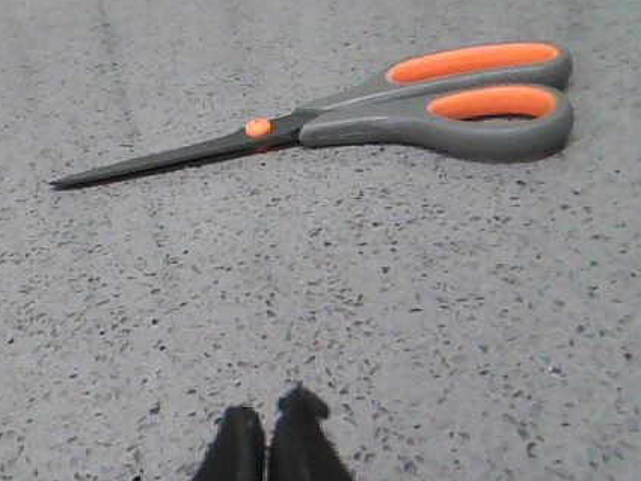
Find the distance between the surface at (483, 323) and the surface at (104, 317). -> Roughly 0.103 m.
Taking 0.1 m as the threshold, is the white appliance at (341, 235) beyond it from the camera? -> White appliance not found.
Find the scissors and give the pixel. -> (388, 112)
